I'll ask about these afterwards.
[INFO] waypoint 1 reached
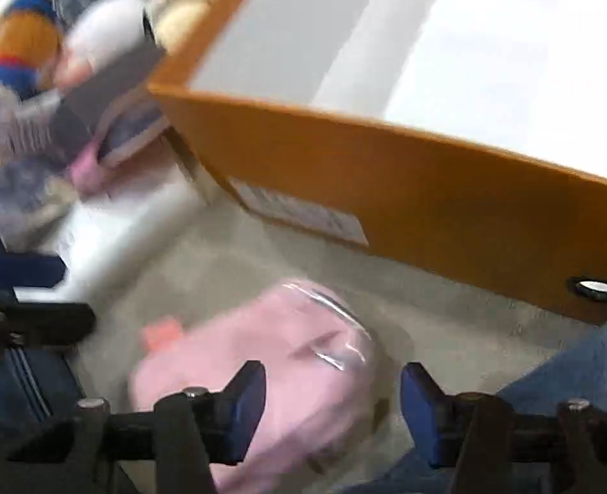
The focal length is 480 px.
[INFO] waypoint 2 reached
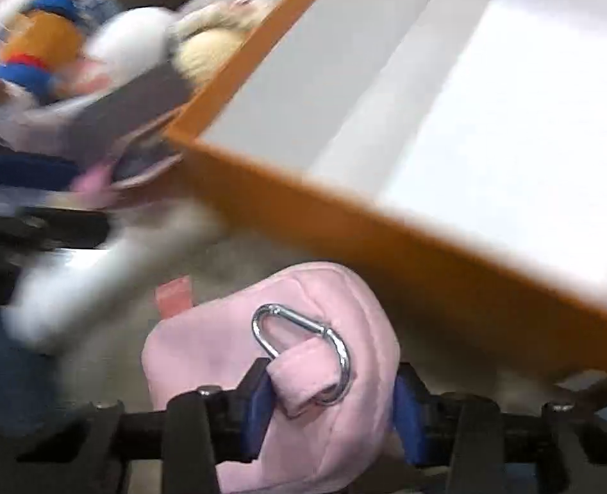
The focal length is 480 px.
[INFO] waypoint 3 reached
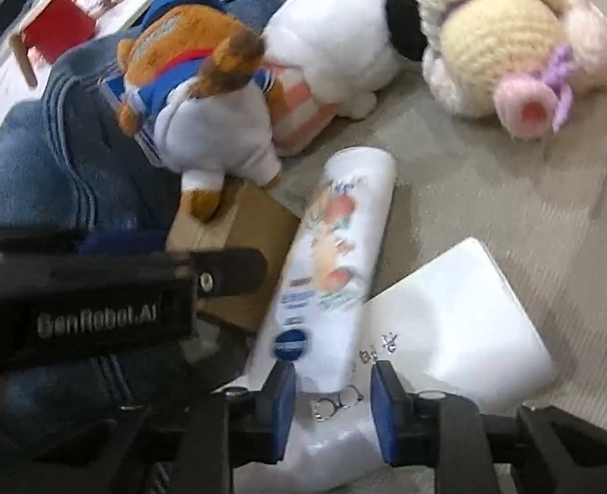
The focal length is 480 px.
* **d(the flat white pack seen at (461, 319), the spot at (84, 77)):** 0.229 m
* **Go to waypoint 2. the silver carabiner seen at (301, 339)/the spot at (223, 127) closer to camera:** the silver carabiner seen at (301, 339)
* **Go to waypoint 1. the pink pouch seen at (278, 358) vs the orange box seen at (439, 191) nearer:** the orange box
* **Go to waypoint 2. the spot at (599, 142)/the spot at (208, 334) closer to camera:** the spot at (208, 334)
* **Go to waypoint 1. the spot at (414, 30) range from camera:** 0.296 m
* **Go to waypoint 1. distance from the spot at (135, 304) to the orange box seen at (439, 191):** 0.213 m
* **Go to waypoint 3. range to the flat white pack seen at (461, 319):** 0.153 m
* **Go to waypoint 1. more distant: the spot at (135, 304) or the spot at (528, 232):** the spot at (135, 304)
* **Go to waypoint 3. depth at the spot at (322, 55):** 0.225 m
